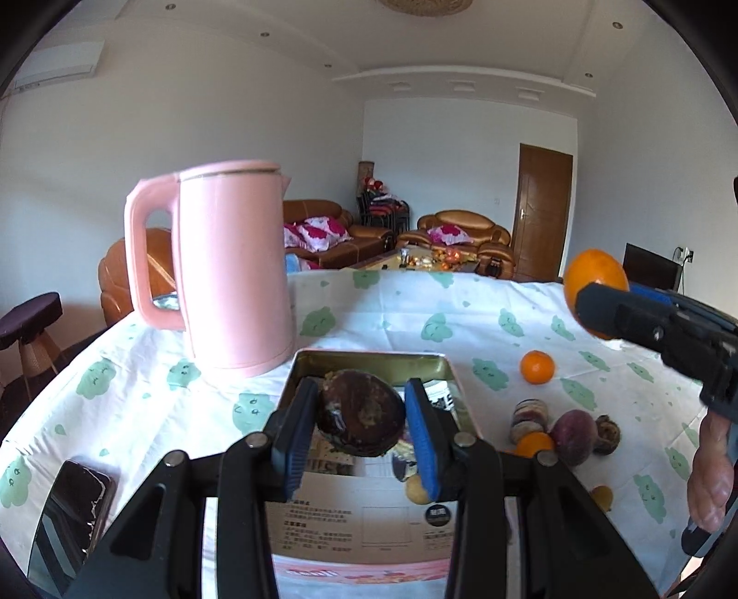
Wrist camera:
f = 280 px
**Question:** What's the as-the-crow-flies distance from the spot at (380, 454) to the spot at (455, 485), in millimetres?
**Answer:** 46 mm

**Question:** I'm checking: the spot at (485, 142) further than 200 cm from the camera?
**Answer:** yes

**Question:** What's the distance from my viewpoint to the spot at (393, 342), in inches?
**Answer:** 15.0 in

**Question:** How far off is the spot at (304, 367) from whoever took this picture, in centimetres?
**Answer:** 27.5 cm

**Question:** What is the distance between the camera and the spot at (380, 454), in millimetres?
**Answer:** 105 mm

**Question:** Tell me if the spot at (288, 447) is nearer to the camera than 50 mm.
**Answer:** no

